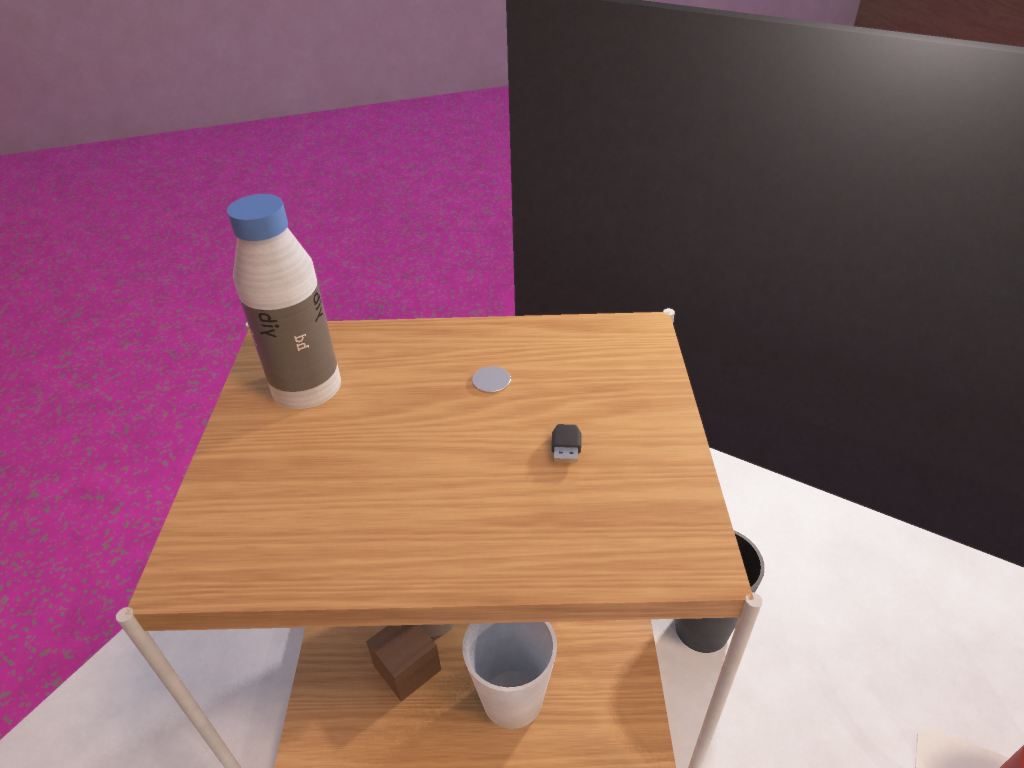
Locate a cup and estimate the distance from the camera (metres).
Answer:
(510, 667), 0.613 metres

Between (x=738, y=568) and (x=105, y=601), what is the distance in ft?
4.865

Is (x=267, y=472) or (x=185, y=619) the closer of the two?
(x=185, y=619)

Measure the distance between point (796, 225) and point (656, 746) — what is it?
59.5cm

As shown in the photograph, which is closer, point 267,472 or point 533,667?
point 267,472

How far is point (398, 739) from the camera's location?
0.580 meters

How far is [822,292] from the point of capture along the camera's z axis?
2.903ft

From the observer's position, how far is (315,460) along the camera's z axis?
43.6 centimetres

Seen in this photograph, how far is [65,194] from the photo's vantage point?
9.340ft

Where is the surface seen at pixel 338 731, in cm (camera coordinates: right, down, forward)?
(-14.1, 28.2, 58.6)

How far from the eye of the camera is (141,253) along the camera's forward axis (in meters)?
2.491

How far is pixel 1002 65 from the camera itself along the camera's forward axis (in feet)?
2.173

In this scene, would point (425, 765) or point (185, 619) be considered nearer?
point (185, 619)

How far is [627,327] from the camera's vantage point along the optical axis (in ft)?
1.727

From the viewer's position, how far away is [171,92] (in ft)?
10.490

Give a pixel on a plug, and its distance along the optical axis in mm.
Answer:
(566, 443), 429 mm

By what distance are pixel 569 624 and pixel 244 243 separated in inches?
17.14

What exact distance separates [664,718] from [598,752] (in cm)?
6.2

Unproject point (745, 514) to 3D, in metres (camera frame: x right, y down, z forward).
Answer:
(0.245, 0.137, 0.758)
